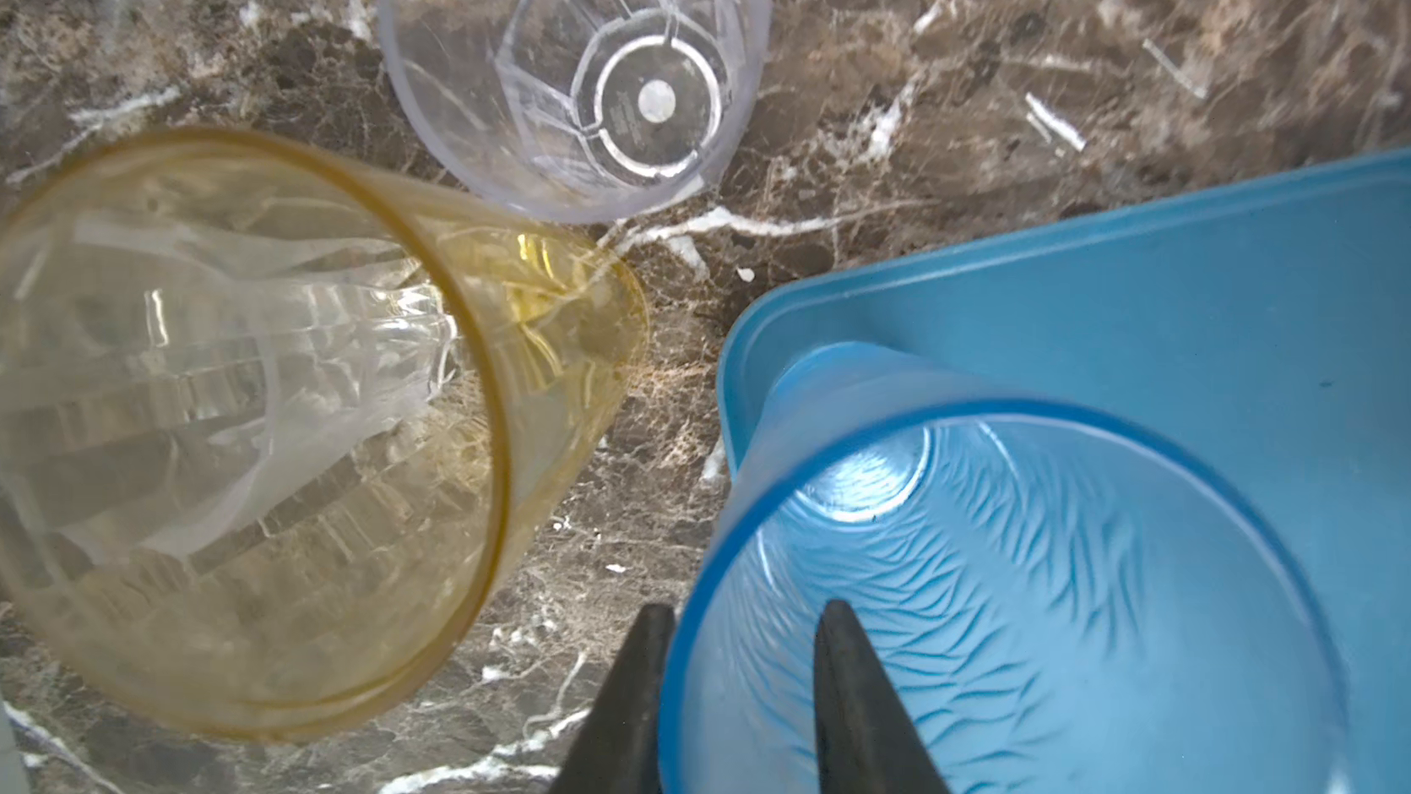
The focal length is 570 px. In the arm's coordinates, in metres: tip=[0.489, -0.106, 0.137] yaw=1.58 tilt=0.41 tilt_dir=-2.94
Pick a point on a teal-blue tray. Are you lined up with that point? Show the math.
Teal-blue tray: pixel (1256, 264)
Where the gripper would land: (766, 436)
Offset right in the image: about 0.168 m
Offset up in the image: about 0.059 m
Image right, in the arm's axes = (cos(yaw), sin(yaw)) = (cos(1.58), sin(1.58)) = (-0.009, 1.000)
Image up, in the arm's axes = (-sin(yaw), cos(yaw)) = (-1.000, -0.009)
Move = offset right * image right + offset up * image up = 0.168 * (-0.009, 1.000) + 0.059 * (-1.000, -0.009) = (-0.061, 0.167) m
Goal = tip + move = (0.489, -0.106) + (-0.061, 0.167) = (0.428, 0.061) m
Length of the move = sqrt((-0.061)^2 + 0.167^2) = 0.178 m
Lined up (within 0.02 m)? 0.178 >= 0.02, so no
